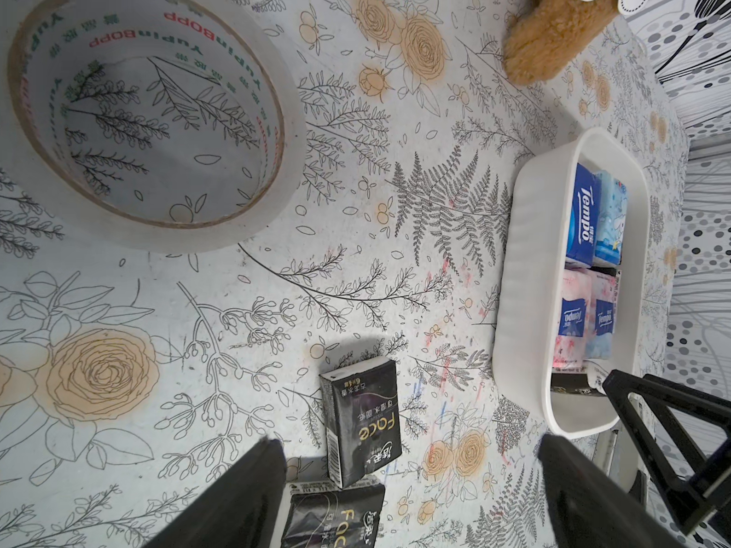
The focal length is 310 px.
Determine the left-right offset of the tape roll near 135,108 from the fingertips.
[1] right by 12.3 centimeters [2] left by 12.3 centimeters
[2] left by 12.3 centimeters
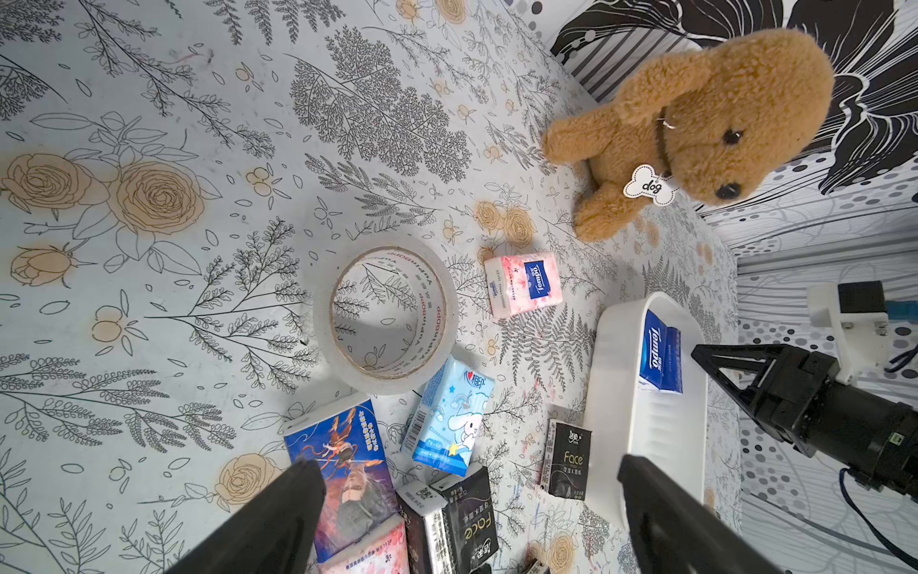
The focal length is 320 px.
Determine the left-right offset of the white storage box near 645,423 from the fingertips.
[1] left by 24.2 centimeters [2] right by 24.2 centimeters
[2] right by 24.2 centimeters
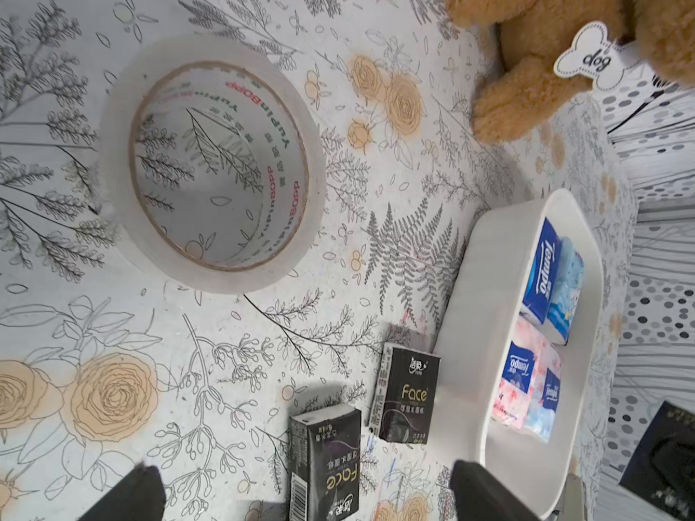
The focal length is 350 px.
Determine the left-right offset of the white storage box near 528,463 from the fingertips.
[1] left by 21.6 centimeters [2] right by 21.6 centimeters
[2] right by 21.6 centimeters
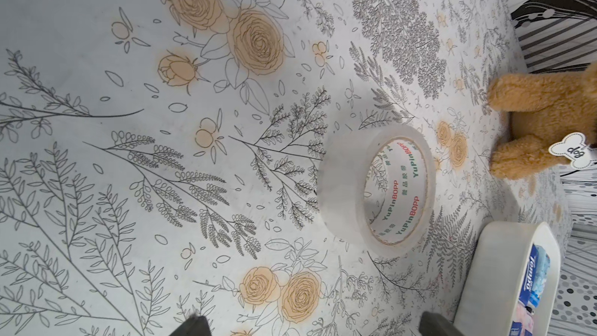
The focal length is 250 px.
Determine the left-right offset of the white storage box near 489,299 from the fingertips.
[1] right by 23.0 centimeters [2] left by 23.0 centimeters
[1] right by 23.0 centimeters
